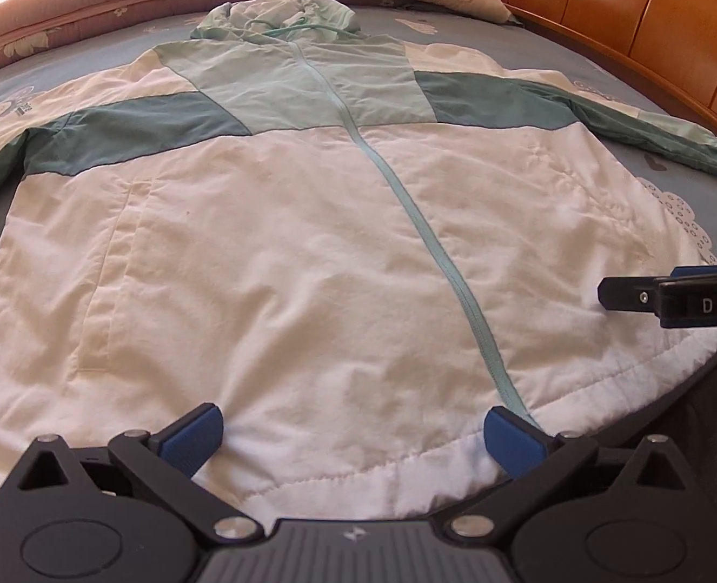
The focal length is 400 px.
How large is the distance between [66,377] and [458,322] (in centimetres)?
18.2

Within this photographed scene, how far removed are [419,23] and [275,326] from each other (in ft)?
2.625

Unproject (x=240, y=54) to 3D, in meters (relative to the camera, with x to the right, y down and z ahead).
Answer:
(-0.133, -0.274, 0.392)

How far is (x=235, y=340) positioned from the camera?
6.48 inches

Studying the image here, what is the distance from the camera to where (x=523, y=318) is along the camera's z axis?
0.187 m

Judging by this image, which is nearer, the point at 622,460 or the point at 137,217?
the point at 622,460

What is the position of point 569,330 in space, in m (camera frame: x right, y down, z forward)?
(0.109, 0.019, 0.188)

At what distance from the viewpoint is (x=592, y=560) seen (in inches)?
1.72

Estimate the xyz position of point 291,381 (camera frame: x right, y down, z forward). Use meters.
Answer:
(-0.027, 0.036, 0.156)

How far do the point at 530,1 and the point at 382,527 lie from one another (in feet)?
4.628

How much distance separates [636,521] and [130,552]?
0.279 feet

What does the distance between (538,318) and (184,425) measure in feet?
0.548

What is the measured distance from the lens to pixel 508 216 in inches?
9.52

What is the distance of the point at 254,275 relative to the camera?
0.187 m

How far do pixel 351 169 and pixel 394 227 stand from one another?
0.061 metres

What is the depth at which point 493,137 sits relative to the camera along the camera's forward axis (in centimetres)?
31.9

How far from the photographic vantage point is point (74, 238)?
191 mm

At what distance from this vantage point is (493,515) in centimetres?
6.1

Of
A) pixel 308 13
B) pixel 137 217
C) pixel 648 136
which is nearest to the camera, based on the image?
pixel 137 217

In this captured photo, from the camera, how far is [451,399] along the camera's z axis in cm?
15.8

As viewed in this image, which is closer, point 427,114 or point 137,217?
point 137,217

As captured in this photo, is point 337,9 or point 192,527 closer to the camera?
point 192,527

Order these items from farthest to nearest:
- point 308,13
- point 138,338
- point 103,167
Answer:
point 308,13 → point 103,167 → point 138,338
